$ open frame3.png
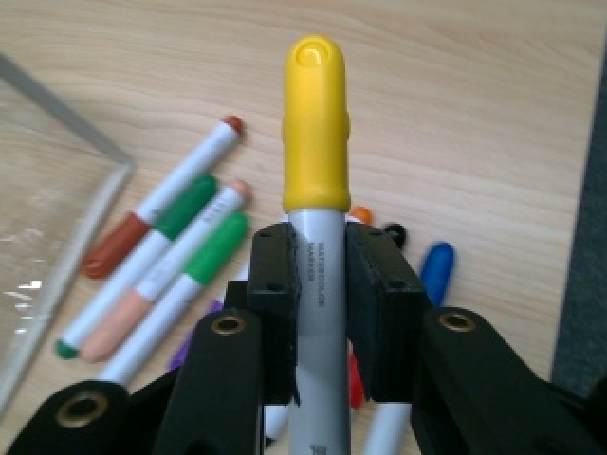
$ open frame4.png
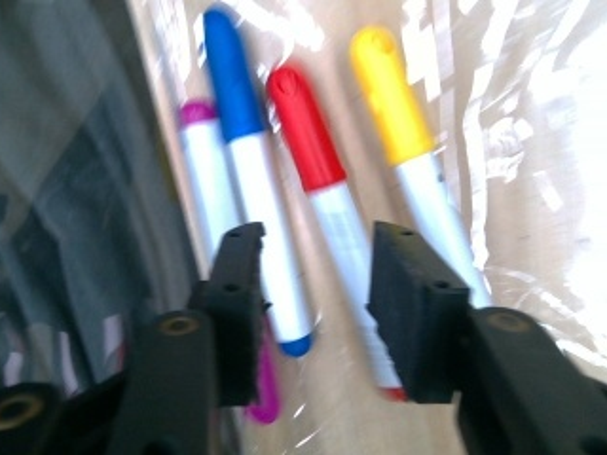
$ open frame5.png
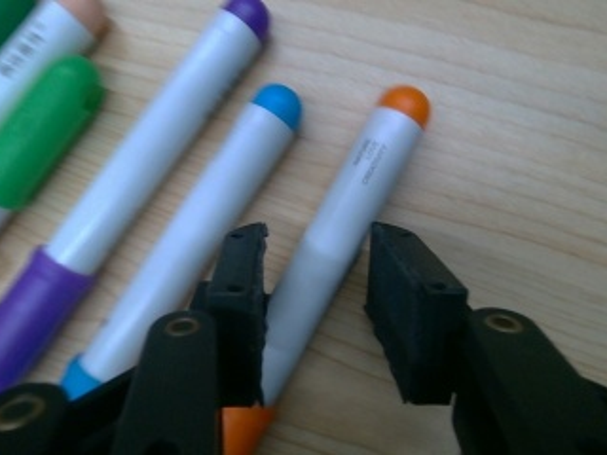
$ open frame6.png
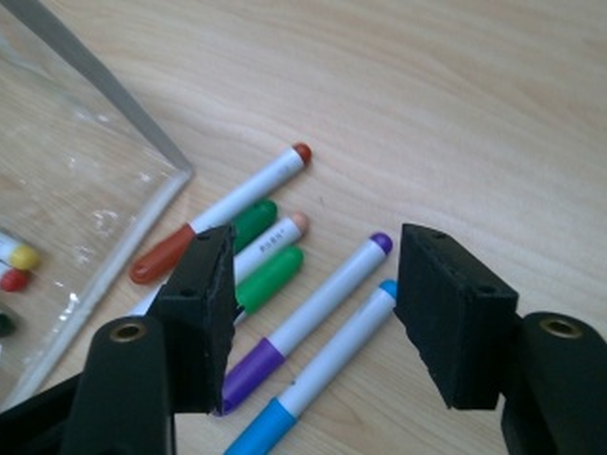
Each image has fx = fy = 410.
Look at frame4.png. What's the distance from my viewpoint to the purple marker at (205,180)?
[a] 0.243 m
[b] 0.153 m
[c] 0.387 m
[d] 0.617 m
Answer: [b] 0.153 m
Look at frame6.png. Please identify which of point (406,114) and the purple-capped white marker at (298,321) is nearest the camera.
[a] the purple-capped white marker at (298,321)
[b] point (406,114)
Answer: [a] the purple-capped white marker at (298,321)
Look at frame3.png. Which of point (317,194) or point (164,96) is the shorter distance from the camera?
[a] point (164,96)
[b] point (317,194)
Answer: [b] point (317,194)
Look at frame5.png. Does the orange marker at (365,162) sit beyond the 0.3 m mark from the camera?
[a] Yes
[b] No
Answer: [b] No
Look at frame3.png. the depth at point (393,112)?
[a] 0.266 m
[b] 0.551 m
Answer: [a] 0.266 m
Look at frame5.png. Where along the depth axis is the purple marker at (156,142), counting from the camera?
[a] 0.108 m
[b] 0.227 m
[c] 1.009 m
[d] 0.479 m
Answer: [a] 0.108 m
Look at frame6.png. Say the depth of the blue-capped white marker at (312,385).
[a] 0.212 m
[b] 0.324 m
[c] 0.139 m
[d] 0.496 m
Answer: [a] 0.212 m
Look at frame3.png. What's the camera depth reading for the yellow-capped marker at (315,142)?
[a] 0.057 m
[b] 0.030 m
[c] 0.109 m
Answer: [c] 0.109 m
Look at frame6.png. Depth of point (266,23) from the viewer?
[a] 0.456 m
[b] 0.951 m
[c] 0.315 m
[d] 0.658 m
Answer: [c] 0.315 m
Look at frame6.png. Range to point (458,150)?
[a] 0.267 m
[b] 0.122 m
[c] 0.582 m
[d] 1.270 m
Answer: [a] 0.267 m
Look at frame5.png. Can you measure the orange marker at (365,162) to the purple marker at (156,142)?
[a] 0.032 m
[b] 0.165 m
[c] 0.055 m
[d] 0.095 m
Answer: [c] 0.055 m
